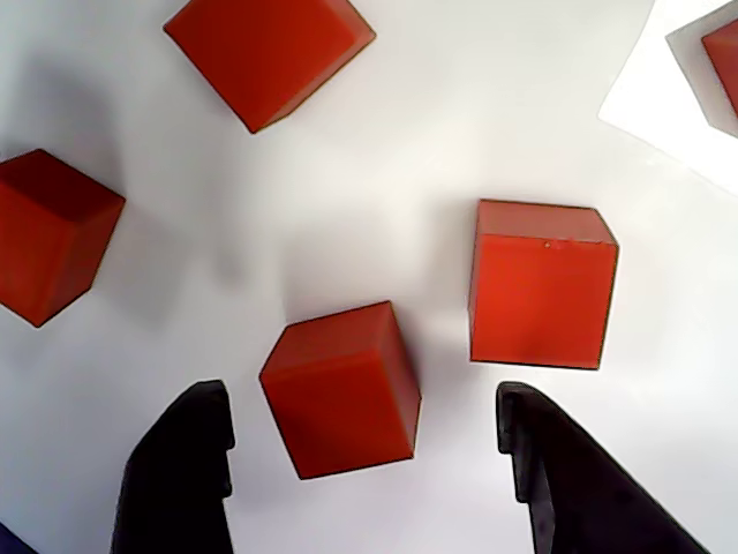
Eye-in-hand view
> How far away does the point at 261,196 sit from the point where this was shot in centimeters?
11.2 centimetres
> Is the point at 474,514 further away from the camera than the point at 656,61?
Yes
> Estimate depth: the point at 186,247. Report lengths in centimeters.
11.5 centimetres
